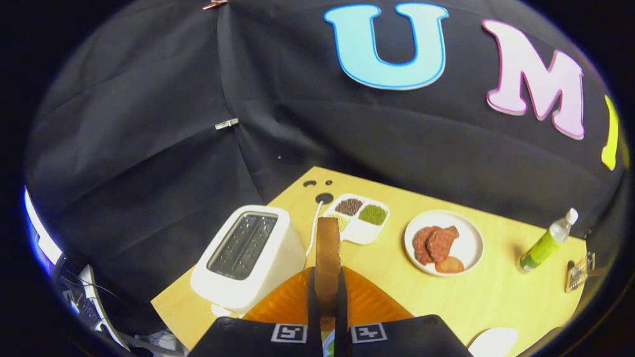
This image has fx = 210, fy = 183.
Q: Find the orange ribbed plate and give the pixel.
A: x=375, y=300
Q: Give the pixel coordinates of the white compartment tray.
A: x=359, y=218
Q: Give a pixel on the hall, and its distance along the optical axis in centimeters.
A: No hall in view
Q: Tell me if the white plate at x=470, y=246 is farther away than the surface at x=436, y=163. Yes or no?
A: No
